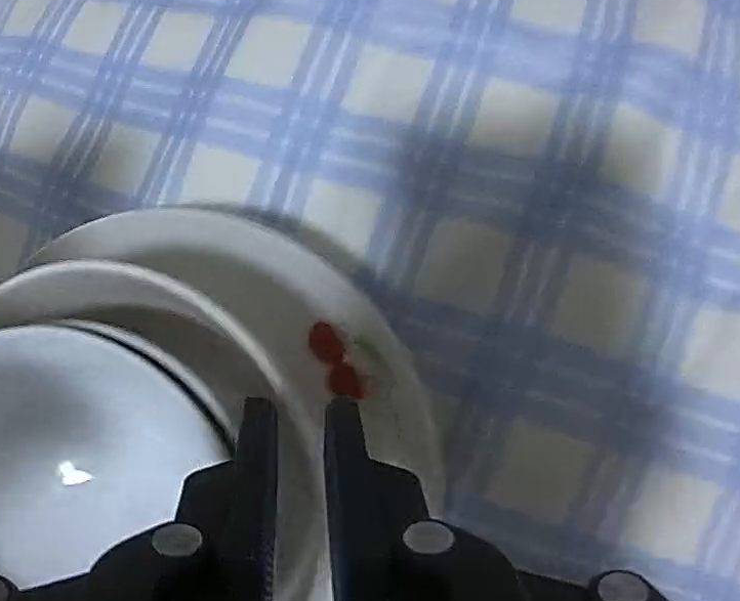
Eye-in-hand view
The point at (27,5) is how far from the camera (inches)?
10.9 inches
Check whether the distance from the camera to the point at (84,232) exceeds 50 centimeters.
No
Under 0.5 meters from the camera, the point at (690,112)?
Yes
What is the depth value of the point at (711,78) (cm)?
20.8 centimeters
